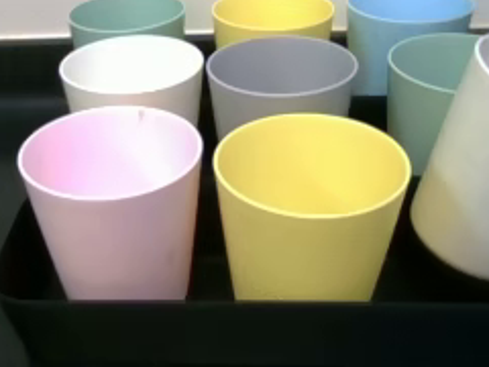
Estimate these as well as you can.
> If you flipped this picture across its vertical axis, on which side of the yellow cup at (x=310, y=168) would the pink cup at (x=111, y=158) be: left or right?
right
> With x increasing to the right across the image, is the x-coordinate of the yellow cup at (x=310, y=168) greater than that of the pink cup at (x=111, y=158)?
yes
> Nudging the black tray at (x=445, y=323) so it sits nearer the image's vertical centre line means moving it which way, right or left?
left
